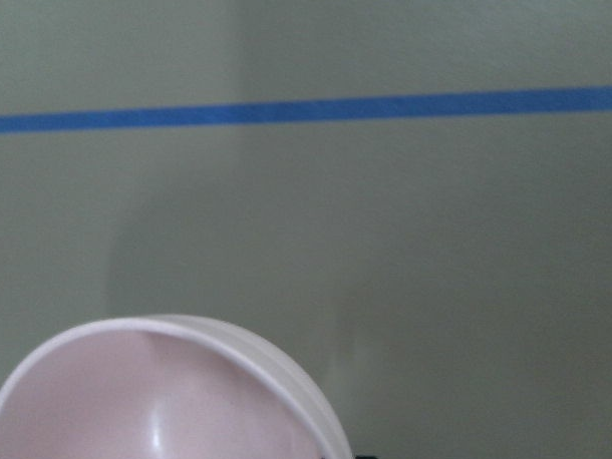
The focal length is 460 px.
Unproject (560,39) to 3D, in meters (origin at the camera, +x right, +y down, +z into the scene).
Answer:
(0.112, -0.084, 0.203)

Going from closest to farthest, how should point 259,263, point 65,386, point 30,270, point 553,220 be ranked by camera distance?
point 65,386 → point 553,220 → point 259,263 → point 30,270

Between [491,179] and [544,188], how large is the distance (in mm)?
23

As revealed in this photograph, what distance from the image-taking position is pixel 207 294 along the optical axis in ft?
0.790

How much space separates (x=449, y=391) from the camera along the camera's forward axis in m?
0.216

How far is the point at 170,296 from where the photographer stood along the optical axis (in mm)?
245

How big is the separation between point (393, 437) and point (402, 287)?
0.073m

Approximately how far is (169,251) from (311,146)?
0.093 m

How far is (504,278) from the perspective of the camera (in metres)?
0.210

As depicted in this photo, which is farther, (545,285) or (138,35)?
(138,35)

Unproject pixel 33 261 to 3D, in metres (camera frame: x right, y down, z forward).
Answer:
(-0.155, 0.018, 0.264)

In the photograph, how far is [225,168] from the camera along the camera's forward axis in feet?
0.777

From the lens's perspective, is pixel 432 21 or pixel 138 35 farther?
pixel 138 35

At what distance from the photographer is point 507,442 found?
21.1 centimetres

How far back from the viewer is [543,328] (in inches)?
8.15

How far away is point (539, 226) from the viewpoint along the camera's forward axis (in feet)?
0.677

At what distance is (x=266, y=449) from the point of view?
182mm

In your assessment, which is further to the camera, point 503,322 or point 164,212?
point 164,212

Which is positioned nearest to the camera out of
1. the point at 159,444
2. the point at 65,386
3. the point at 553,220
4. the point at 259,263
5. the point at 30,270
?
the point at 65,386

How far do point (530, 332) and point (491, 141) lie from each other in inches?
3.47

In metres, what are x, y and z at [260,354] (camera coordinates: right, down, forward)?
(-0.015, 0.042, 0.156)

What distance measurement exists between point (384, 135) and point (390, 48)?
0.134ft

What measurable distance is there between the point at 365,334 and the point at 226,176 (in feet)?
0.345
